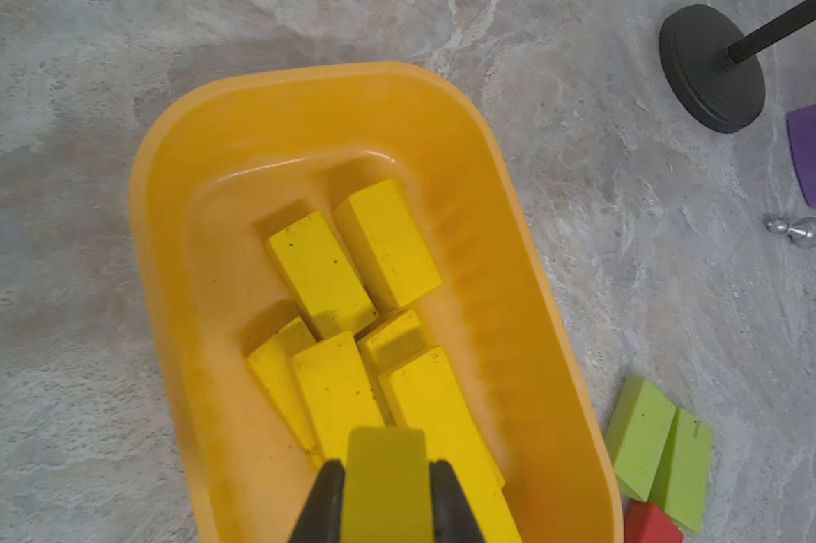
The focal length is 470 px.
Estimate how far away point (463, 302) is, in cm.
25.6
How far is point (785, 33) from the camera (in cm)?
36.3
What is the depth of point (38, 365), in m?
0.191
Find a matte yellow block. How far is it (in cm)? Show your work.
Location: (384, 528)
Opposite edges: (342, 517), (432, 519)
Span in the image = √((432 - 342)² + (519 - 517)²) = 90 px
Actual span ≈ 1.3 cm
Depth = focal length · actual span / span in the image = 470 · 1.3 / 90 = 6.8 cm
